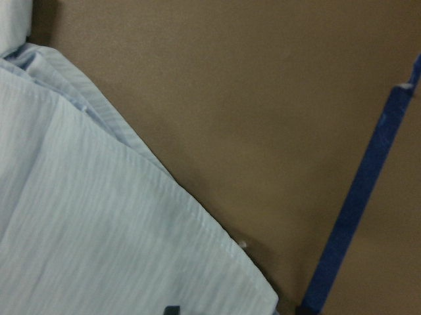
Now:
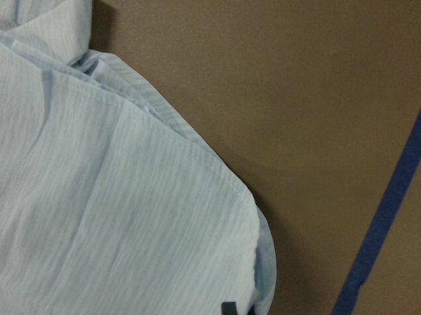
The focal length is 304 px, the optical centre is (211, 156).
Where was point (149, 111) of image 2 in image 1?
[87, 110]
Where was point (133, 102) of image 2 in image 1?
[71, 100]
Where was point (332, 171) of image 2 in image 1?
[284, 184]
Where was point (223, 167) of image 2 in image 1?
[165, 175]
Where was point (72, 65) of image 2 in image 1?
[4, 57]
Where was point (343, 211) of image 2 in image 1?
[296, 229]
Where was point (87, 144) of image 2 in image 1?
[17, 146]
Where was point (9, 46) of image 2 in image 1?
out of view
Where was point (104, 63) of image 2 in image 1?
[41, 58]
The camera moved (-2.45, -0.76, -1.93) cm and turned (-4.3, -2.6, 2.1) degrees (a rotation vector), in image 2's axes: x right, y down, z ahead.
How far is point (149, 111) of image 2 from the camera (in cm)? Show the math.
In image 1: (87, 110)
Lens distortion: small
Without the rotation = (87, 110) rotated by (4.3, 2.6, -2.1) degrees = (99, 92)
Parallax in x = 99 − 149 = -50 px
Pixels from centre = 99 − 211 = -112 px
Depth = (focal length × move right − pixels from centre × move ahead) ÷ parallax = (304 × (-2.45) − (-112) × (-1.93)) ÷ (-50) = (-744.8 − 216.16) ÷ (-50) = -960.96 ÷ (-50) = 19.2 cm
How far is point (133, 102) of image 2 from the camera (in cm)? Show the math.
In image 1: (71, 100)
Lens distortion: small
Without the rotation = (71, 100) rotated by (4.3, 2.6, -2.1) degrees = (83, 82)
Parallax in x = 83 − 133 = -50 px
Pixels from centre = 83 − 211 = -128 px
Depth = (focal length × move right − pixels from centre × move ahead) ÷ parallax = (304 × (-2.45) − (-128) × (-1.93)) ÷ (-50) = (-744.8 − 247.04) ÷ (-50) = -991.84 ÷ (-50) = 19.8 cm
